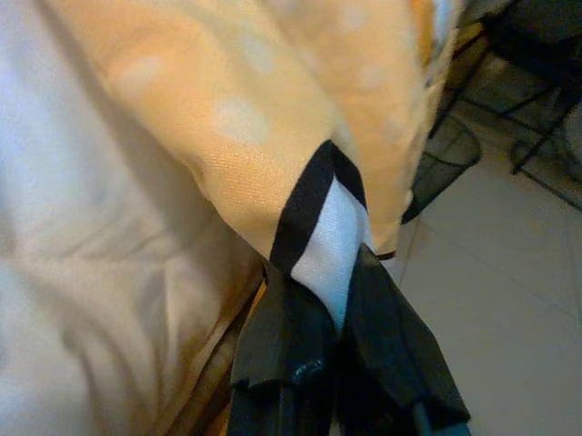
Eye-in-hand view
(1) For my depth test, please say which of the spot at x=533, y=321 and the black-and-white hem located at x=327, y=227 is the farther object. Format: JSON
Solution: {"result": "spot at x=533, y=321"}
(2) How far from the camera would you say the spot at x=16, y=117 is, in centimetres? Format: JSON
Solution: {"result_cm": 9.7}
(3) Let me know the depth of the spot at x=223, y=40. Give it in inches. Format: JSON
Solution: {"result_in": 2.9}
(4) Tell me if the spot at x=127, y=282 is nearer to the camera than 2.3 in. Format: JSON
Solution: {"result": false}
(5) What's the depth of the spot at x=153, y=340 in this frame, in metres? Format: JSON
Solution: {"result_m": 0.122}
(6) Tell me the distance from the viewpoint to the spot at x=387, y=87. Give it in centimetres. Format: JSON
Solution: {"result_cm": 16.0}
